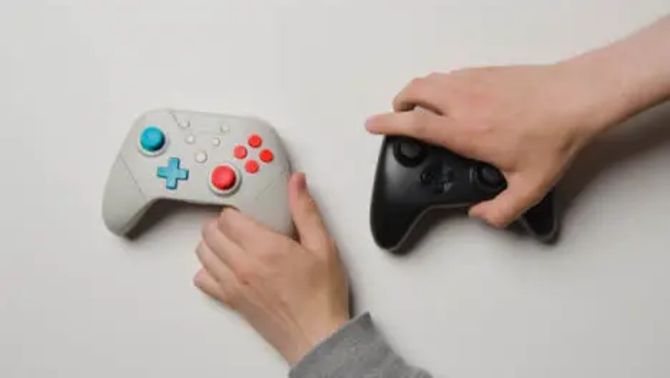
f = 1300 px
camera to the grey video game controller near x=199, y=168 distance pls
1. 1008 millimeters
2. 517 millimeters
1

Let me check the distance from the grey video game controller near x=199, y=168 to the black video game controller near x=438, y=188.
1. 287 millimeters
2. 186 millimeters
2

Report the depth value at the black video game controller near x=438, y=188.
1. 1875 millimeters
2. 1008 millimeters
2

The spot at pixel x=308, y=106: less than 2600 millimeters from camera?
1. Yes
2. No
1

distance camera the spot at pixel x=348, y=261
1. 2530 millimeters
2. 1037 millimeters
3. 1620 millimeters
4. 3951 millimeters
2

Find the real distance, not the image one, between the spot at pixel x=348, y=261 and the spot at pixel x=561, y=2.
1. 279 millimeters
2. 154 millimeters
1

